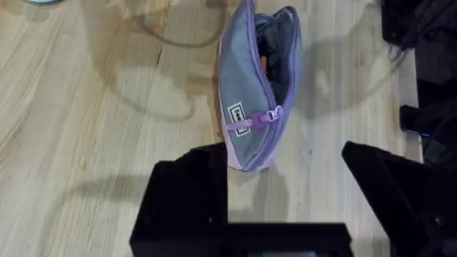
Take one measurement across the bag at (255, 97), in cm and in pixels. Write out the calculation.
True size ≈ 22.0 cm
Edge pixels: (247, 170), (265, 14)
Size in the image = √((265 − 247)² + (170 − 14)²) = 157 px
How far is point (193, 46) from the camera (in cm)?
39.3
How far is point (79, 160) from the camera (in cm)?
32.0
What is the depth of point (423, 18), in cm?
48.1
